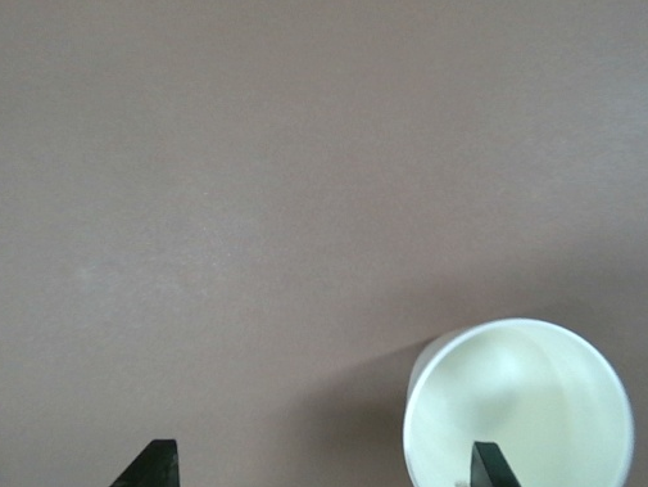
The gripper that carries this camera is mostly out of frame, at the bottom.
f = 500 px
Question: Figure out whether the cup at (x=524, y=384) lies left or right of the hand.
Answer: right

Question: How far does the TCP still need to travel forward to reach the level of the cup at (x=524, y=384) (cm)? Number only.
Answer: 7

